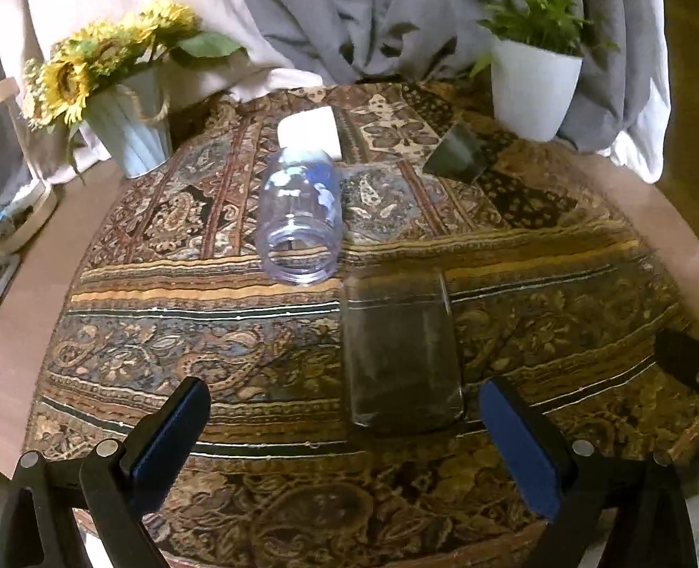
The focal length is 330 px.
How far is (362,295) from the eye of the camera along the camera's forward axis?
0.246 metres

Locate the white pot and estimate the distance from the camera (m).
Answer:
(534,89), 0.334 m

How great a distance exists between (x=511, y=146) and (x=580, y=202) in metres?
0.133

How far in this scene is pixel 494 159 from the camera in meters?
0.367

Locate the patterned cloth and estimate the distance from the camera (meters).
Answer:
(253,350), 0.223 meters

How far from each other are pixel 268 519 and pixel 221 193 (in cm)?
33.5

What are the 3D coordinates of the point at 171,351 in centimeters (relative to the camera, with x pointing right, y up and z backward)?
(-13.8, -5.3, -22.4)

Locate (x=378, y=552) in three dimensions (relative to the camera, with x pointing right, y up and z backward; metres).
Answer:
(0.016, -0.146, -0.134)

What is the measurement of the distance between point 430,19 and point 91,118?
50.5 cm

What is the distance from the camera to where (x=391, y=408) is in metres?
0.190

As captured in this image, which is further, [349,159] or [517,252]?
[349,159]

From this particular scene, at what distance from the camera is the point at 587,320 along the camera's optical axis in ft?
0.701

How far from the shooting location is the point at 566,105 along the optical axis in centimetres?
35.3

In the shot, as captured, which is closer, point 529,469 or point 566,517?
point 566,517

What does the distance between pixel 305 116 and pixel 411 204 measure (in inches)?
6.09

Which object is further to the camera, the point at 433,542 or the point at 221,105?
the point at 221,105

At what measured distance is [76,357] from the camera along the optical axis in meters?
0.220

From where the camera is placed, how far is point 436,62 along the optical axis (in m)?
0.445

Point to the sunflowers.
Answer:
(98,51)

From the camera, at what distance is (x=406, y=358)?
211 millimetres
